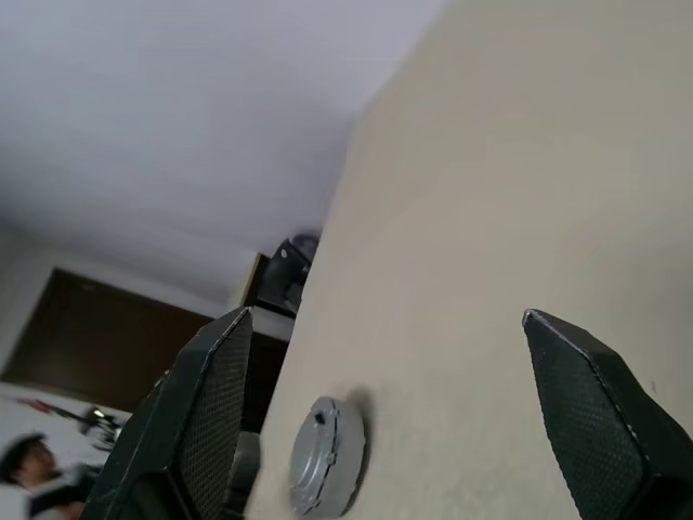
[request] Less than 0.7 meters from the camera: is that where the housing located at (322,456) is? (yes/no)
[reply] yes
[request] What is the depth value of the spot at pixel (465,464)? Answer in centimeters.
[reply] 20.5 centimeters
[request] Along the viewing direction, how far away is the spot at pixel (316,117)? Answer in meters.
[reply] 0.852 meters
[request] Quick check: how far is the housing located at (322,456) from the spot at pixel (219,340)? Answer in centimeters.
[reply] 25.0 centimeters
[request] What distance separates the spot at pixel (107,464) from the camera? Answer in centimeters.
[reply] 6.4 centimeters
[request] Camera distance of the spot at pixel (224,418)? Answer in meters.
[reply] 0.081 meters
